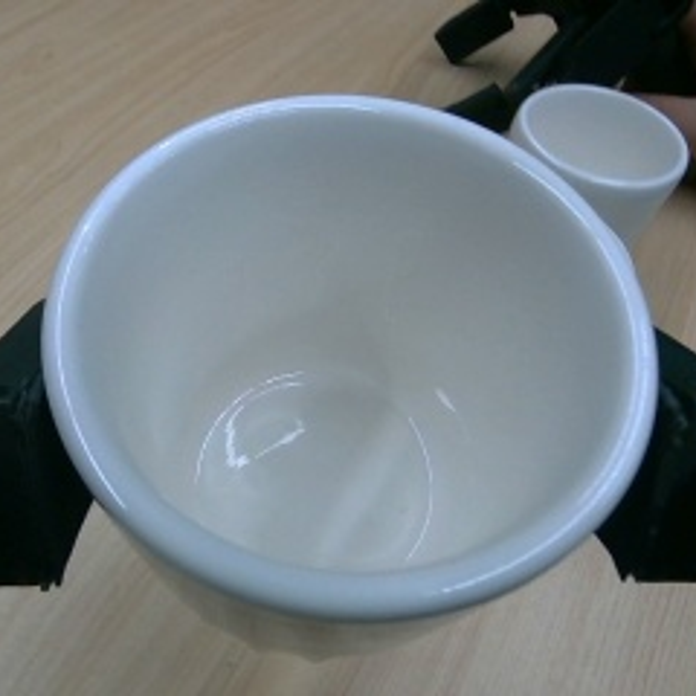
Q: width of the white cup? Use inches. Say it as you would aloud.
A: three inches
